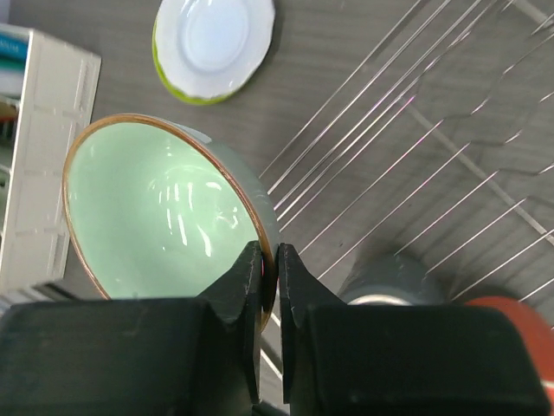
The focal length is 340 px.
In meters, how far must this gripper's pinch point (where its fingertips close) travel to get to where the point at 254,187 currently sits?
0.03

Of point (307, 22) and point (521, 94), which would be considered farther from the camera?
point (307, 22)

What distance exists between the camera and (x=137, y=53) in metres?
0.43

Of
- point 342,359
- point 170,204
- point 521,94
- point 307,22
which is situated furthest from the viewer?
point 307,22

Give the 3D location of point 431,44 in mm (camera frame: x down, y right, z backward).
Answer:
(-147, 139, -304)

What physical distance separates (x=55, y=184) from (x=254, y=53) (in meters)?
0.32

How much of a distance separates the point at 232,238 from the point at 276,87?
23.7cm

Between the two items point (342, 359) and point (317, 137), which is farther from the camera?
point (317, 137)

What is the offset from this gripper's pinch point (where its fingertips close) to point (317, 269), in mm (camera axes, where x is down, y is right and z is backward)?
(47, 44, -208)

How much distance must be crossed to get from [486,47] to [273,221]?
0.914 ft

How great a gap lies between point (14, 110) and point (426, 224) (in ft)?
1.90

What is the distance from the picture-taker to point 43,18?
1.602 feet

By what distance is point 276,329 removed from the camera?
38.0 centimetres

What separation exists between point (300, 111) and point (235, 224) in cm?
21.6

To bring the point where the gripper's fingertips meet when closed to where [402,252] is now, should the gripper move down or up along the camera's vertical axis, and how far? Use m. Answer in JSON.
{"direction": "down", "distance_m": 0.025}

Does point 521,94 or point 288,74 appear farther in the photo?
point 288,74

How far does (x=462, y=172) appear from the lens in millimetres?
302

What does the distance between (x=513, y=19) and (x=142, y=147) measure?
0.32m

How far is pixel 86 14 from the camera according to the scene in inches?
17.95

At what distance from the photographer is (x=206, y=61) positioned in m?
0.37

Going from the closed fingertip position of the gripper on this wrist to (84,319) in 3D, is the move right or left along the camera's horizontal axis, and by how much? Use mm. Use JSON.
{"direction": "left", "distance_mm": 16}

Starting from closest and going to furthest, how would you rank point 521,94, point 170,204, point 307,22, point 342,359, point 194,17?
point 342,359 < point 170,204 < point 521,94 < point 307,22 < point 194,17

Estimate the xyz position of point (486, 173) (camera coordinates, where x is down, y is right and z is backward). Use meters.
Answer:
(-0.030, 0.183, -0.295)

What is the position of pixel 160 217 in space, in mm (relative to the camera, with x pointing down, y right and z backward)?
(6, -64, -184)

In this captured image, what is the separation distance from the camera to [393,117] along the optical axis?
0.32m

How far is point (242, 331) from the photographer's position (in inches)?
2.97

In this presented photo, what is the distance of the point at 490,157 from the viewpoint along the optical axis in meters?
0.29
